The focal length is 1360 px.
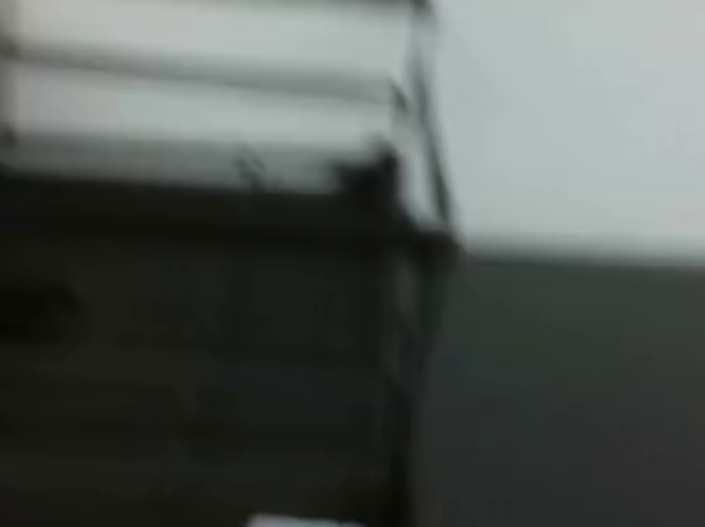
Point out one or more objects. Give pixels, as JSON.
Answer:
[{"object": "rack", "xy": [192, 255]}]

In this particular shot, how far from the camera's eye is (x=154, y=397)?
0.483 meters

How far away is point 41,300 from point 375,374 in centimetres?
13.8

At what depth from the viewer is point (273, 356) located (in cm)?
51.6

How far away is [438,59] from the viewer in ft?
1.997

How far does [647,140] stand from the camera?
62.6cm

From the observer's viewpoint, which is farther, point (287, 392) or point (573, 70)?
point (573, 70)

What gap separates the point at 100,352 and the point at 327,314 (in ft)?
0.309

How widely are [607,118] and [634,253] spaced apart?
6.8 cm

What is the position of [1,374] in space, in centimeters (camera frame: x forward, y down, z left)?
(48.9, 4.0, 12.5)

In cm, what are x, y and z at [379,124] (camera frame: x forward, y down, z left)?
(62.5, -6.4, -1.2)

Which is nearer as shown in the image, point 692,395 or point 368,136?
point 692,395

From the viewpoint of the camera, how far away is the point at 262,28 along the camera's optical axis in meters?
0.605

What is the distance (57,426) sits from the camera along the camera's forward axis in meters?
0.463

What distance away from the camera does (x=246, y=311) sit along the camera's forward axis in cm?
55.0

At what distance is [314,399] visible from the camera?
0.490 m

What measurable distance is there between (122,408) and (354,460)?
0.084m
